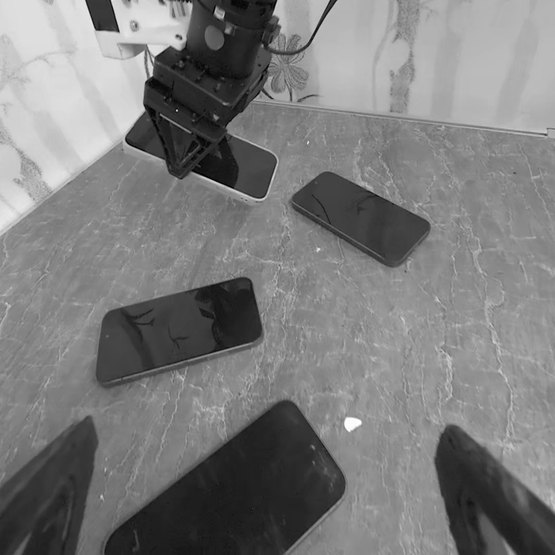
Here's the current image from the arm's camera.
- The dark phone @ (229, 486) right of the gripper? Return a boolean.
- False
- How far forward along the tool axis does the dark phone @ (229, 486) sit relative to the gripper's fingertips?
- 7.7 cm.
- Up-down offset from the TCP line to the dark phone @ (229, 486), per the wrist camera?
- Down by 15.5 cm.
